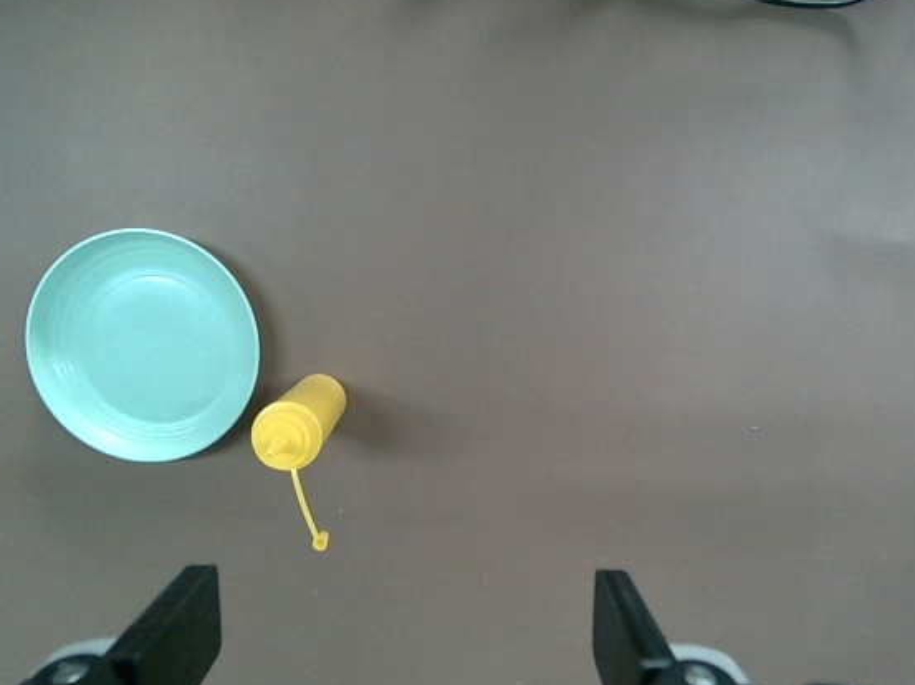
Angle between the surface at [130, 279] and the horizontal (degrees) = 6
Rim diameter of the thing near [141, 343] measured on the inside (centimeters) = 18.9
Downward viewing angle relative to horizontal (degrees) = 84
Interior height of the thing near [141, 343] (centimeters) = 1.8
